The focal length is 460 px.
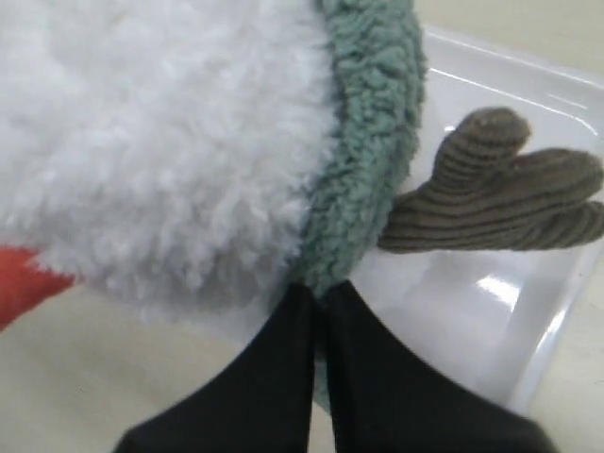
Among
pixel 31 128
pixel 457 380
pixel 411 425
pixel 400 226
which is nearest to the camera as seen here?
pixel 411 425

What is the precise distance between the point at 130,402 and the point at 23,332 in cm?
9.1

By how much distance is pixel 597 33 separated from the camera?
0.251 meters

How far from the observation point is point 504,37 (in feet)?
0.868

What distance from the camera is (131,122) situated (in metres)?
0.098

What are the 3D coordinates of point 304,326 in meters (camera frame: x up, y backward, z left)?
(-0.024, -0.092, -0.001)

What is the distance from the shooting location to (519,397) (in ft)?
0.720

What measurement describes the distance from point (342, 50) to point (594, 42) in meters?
0.210

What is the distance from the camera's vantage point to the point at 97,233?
4.02 inches

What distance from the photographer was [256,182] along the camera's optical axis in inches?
4.21

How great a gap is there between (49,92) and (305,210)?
60 mm

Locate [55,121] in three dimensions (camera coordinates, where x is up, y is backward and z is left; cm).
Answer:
(1.7, -9.6, 5.0)

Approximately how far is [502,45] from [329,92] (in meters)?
0.191

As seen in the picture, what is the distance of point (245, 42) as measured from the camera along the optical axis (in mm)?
105

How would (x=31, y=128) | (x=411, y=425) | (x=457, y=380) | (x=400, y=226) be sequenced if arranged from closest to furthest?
1. (x=411, y=425)
2. (x=31, y=128)
3. (x=400, y=226)
4. (x=457, y=380)

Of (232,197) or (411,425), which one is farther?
(232,197)

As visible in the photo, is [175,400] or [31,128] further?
[175,400]

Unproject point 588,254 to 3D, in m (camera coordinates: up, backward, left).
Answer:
(-0.023, -0.226, -0.138)

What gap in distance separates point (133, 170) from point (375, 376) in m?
0.063

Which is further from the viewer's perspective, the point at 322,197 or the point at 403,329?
the point at 403,329

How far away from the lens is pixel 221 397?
0.217 ft

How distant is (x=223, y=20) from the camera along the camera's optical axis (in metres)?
0.104

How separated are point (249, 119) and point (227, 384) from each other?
0.058 m
